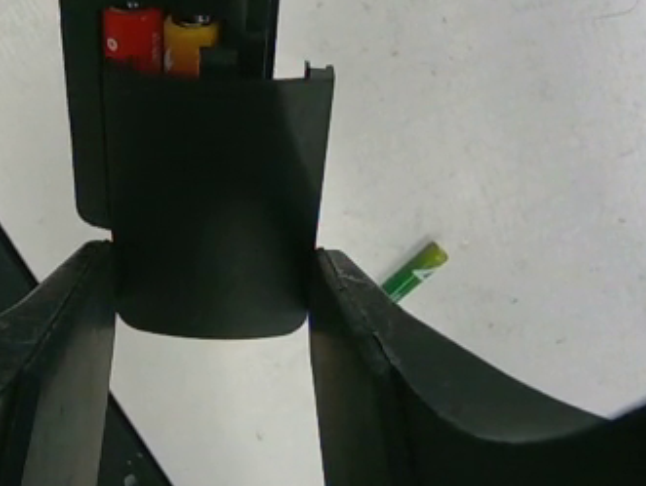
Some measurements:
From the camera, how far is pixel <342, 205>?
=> Around 36.5 centimetres.
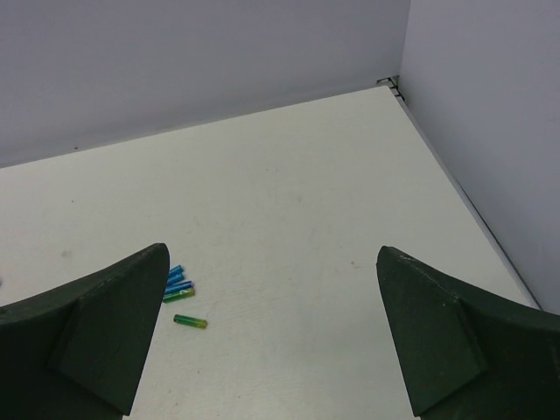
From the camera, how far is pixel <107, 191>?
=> Around 61.9 centimetres.
